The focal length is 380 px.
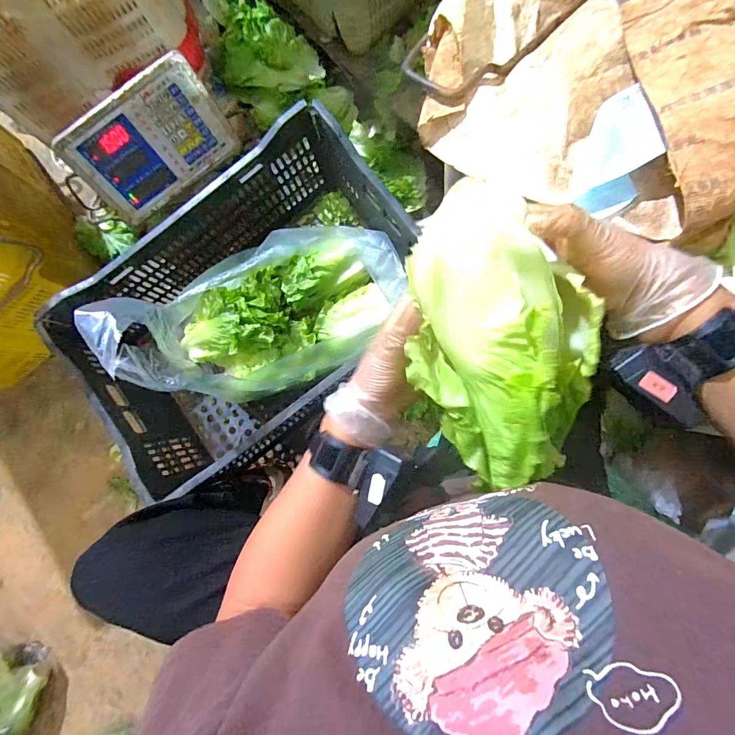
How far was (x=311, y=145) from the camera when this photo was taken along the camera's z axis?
0.688 m

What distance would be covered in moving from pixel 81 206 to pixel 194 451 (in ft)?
2.444

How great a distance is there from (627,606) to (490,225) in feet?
0.677

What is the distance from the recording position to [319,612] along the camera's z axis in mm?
212

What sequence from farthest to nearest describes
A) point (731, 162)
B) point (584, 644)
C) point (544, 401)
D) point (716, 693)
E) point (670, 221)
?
point (670, 221) → point (731, 162) → point (544, 401) → point (584, 644) → point (716, 693)

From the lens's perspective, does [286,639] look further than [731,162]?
No

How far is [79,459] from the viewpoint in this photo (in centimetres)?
99.5

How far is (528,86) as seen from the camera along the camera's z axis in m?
0.389

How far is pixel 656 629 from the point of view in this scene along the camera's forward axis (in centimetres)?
15.2

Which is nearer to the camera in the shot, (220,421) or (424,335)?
(424,335)

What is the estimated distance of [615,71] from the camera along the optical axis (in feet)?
1.170

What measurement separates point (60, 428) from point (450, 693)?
3.830ft

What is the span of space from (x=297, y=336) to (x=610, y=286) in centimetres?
53.9

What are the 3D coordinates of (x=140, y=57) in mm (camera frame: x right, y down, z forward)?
(-427, -585, 720)

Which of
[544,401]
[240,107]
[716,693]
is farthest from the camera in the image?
[240,107]

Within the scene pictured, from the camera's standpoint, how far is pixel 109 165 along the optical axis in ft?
1.988

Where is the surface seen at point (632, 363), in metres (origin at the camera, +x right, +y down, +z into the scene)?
(0.194, -0.003, 0.279)

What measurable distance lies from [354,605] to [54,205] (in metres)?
1.214

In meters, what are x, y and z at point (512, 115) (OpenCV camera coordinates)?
(0.148, -0.257, 0.390)

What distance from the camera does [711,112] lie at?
0.298 m

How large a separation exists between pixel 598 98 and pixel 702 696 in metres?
0.445

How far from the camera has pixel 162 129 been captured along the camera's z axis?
0.605 m

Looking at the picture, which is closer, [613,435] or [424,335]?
[424,335]
